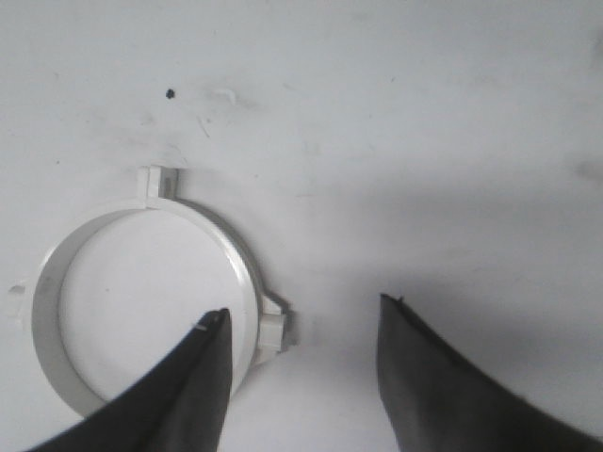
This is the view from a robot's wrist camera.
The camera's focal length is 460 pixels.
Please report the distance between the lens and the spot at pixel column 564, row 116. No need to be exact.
Around 216 mm
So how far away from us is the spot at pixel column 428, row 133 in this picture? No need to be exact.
Around 224 mm
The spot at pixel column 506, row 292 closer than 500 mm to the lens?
Yes
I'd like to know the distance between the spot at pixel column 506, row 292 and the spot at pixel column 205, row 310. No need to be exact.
Around 147 mm
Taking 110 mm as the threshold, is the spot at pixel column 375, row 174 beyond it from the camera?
Yes
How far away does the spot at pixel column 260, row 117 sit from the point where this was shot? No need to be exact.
Around 235 mm
